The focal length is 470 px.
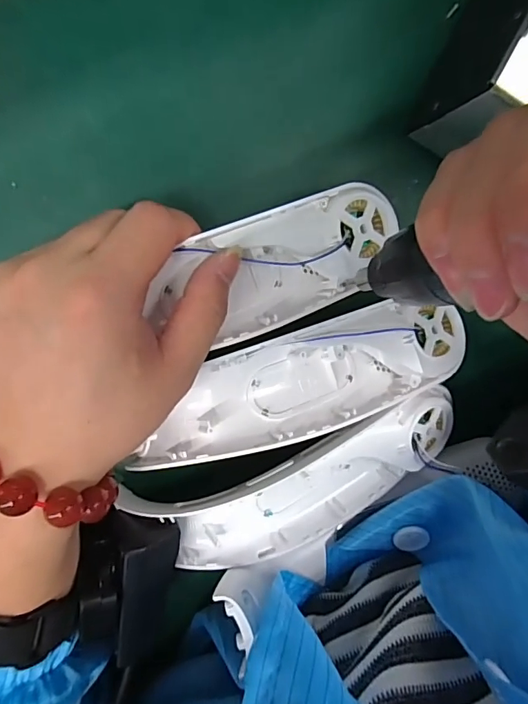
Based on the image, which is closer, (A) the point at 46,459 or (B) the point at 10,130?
(A) the point at 46,459

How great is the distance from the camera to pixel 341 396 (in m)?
0.25

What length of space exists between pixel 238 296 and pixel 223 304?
2.9cm

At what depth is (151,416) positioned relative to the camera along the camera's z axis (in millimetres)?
194

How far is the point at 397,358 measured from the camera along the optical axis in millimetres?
244

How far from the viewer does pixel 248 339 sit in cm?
22.1

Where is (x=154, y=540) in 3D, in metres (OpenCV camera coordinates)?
(-0.053, 0.091, 0.229)

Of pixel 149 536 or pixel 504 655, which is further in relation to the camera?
pixel 149 536

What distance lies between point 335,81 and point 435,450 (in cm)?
21.0

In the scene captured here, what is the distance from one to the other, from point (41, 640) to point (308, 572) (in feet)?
0.45

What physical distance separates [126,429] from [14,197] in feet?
0.45

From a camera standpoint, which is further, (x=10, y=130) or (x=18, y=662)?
(x=10, y=130)

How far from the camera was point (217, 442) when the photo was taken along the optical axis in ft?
0.77

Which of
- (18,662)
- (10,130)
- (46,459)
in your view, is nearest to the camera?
(46,459)

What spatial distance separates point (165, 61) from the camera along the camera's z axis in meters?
0.23

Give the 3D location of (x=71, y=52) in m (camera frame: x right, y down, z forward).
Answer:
(-0.091, -0.142, 0.225)

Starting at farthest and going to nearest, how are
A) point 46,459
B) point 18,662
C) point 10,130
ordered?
point 10,130 > point 18,662 > point 46,459

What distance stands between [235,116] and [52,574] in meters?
0.23

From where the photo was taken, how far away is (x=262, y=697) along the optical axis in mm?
150

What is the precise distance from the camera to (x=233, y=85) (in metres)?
0.24

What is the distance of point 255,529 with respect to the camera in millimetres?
259

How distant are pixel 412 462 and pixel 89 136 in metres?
0.24

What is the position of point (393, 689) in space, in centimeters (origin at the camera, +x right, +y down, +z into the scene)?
(5.2, 13.6, 18.9)
